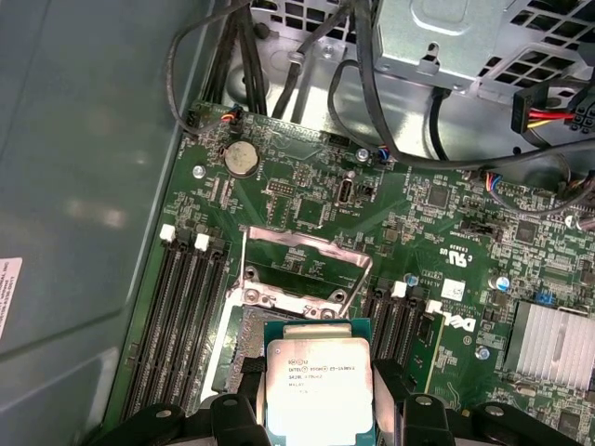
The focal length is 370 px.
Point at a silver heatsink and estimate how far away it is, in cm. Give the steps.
Location: (552, 344)
Opposite edges: (545, 379), (561, 311)
Size in the image = √((561 - 545)² + (379 - 311)²) = 70 px
Actual size ≈ 4.1 cm
Depth = focal length · actual size / size in the image = 370 · 4.1 / 70 = 21.7 cm
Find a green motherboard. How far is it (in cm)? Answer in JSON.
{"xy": [432, 232], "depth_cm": 22.5}
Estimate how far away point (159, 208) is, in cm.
22.2
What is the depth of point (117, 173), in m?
0.170
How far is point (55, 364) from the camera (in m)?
0.158
